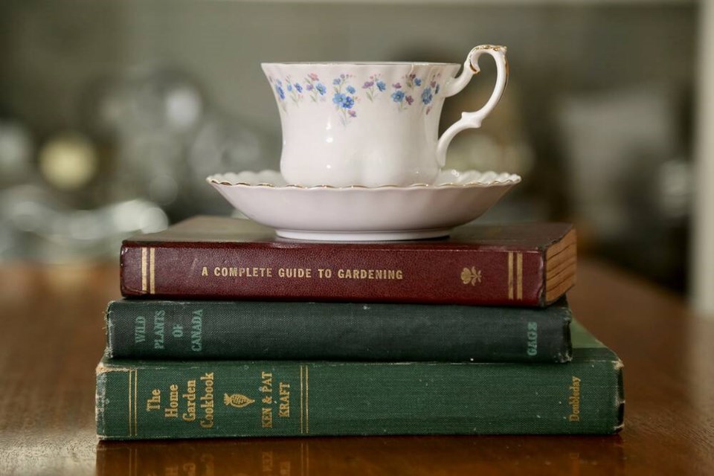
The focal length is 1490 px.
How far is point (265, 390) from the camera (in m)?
0.664
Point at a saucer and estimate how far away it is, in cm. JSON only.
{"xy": [362, 205], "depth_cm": 66.7}
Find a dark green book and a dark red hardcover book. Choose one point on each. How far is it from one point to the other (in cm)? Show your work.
Dark green book: at (361, 396), depth ≈ 66.6 cm
Dark red hardcover book: at (351, 265), depth ≈ 66.5 cm
Difference across the image ≈ 5.9 cm
Depth difference = 66.6 − 66.5 = 0.1 cm
Total distance = √(difference across the image² + depth difference²) = √(5.9² + 0.1²) = 5.9 cm
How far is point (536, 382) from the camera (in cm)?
66.8
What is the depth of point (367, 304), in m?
0.668
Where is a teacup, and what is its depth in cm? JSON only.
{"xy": [371, 118], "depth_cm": 69.9}
